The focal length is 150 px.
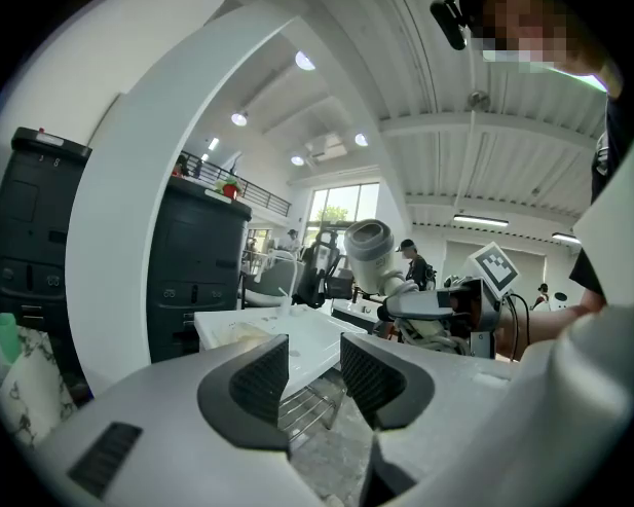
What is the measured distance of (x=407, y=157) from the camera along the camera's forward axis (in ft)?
6.66

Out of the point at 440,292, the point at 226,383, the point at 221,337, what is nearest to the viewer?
the point at 226,383

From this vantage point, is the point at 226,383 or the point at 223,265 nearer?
the point at 226,383

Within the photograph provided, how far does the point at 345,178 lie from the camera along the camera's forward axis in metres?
5.85

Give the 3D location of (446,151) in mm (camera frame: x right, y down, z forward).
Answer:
(1815, -1434, 1576)

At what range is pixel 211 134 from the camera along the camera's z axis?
400.1cm

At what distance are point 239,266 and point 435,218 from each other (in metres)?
4.93

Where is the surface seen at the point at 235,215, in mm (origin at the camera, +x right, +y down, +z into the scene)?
(-426, -201, 751)

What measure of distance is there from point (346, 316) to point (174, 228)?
134.0 cm

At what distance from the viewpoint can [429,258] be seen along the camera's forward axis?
14.341ft

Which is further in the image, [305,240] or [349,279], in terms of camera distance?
[305,240]

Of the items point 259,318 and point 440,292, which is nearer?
point 440,292

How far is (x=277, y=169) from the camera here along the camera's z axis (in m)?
6.32

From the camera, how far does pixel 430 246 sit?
14.352 feet

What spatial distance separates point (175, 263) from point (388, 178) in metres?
2.89

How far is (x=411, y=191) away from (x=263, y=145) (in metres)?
5.76

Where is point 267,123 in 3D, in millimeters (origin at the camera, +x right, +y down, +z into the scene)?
(-1731, -4583, 4425)

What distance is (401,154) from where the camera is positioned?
2.02 metres

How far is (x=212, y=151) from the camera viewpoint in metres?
4.41

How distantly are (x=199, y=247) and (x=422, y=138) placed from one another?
102.93 inches

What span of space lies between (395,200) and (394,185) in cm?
57.9

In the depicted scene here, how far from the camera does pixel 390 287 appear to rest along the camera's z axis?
7.96 inches

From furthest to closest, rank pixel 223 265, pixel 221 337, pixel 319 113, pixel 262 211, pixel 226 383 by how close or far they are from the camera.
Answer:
pixel 262 211 > pixel 319 113 > pixel 223 265 > pixel 221 337 > pixel 226 383
